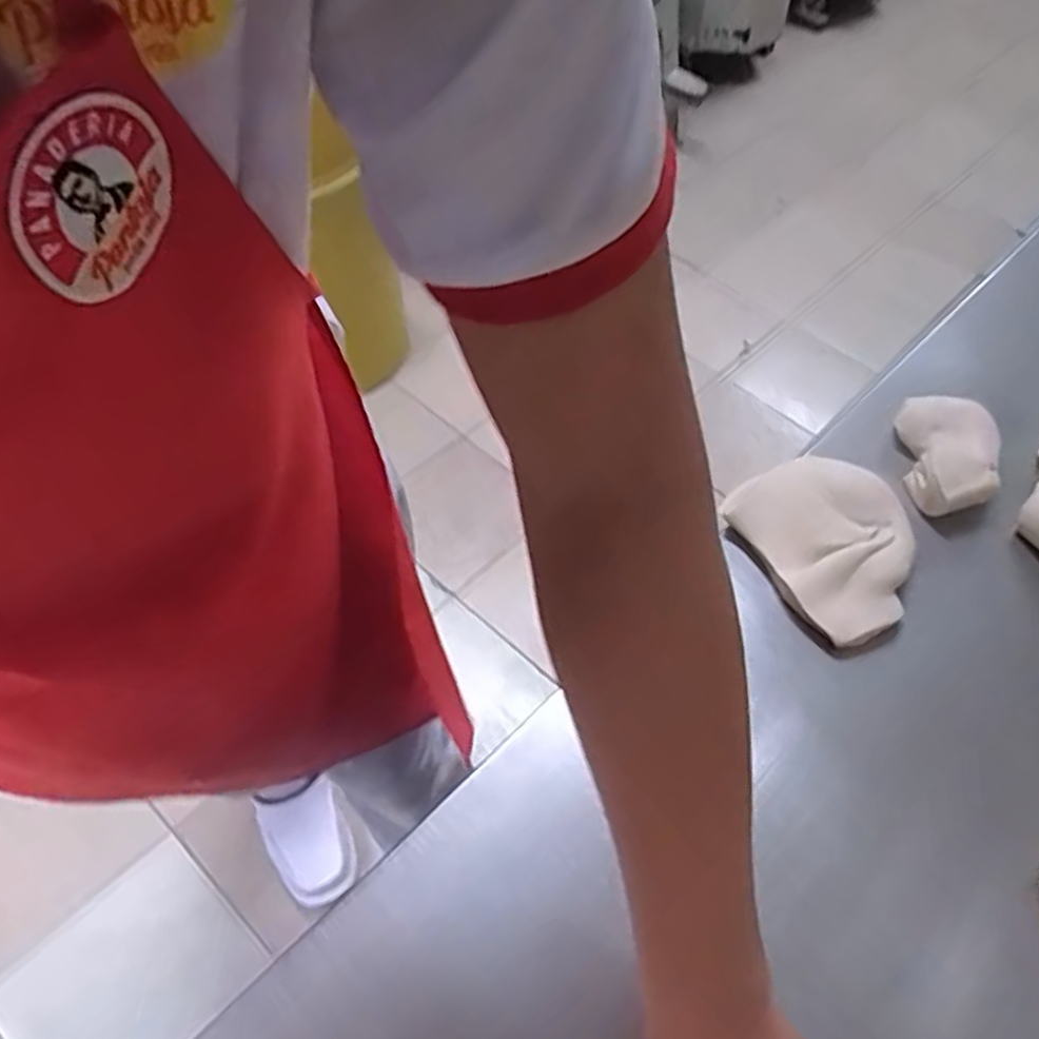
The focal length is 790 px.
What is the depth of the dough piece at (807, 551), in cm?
65.0
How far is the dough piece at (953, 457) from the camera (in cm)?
71.8
